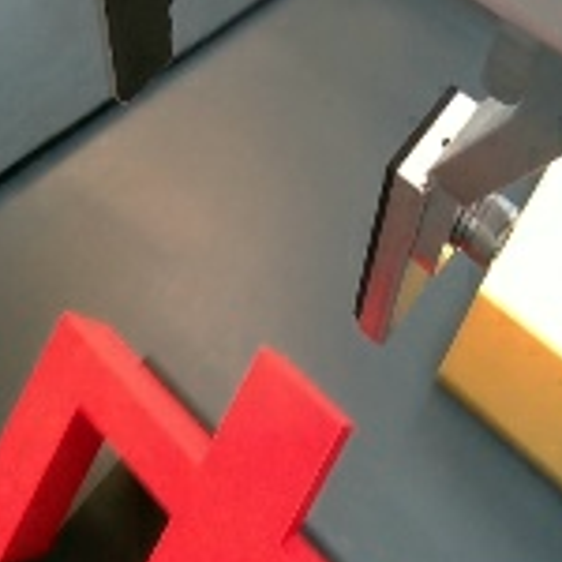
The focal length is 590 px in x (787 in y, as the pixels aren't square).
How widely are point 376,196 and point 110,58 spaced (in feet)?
0.81

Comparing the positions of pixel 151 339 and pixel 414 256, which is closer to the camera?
pixel 414 256

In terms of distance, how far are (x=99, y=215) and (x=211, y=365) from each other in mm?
97

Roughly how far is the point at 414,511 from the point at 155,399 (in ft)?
0.45

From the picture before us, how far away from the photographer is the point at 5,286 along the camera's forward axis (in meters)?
0.28

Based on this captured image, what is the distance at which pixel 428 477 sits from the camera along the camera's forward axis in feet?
0.92

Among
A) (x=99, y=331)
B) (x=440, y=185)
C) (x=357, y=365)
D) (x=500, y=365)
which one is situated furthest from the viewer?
(x=357, y=365)

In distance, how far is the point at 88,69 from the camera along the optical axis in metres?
0.35

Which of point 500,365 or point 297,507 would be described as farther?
point 500,365

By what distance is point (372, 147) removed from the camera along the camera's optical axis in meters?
0.40

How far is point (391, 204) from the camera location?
119 millimetres

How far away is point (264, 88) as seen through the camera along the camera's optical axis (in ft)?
1.37

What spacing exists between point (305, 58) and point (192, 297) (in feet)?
0.67

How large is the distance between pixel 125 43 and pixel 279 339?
0.17 meters

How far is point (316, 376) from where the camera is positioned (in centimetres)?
29.6

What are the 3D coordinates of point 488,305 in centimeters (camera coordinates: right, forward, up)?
(9.3, 27.3, -0.8)

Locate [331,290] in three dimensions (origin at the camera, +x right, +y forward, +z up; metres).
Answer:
(0.027, 0.329, -0.004)

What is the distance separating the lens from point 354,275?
0.34 m

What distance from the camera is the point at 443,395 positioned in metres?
0.31

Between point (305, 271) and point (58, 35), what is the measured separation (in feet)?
0.60

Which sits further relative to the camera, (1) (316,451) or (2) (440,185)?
(1) (316,451)

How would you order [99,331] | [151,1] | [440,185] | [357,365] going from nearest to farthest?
[440,185], [151,1], [99,331], [357,365]

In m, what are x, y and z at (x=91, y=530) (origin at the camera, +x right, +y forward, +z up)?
(-0.075, 0.225, -0.075)
